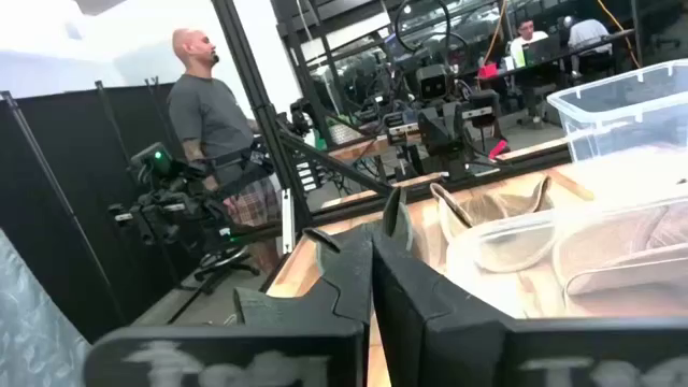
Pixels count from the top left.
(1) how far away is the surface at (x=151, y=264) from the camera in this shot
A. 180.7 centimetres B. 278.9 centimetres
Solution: B.
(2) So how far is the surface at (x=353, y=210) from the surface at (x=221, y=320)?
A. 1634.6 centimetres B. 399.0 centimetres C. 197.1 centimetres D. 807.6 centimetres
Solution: C.
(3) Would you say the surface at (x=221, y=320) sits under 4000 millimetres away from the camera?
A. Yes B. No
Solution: A.
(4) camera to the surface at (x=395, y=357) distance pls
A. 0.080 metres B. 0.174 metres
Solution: A.
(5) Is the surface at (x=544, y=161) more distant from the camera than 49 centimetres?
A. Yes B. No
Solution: A.
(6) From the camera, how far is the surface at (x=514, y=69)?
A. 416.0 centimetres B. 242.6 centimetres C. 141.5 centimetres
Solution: A.
